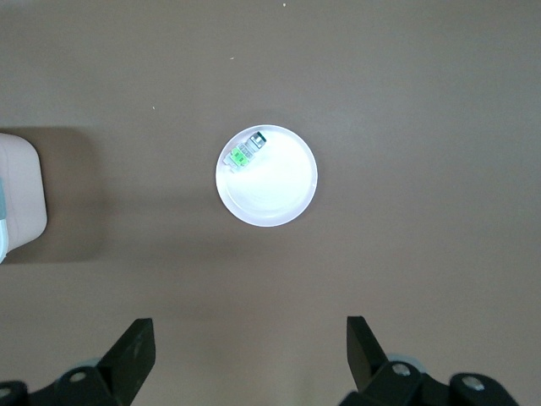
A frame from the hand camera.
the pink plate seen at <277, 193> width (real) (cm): 18.5
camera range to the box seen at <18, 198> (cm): 52.6
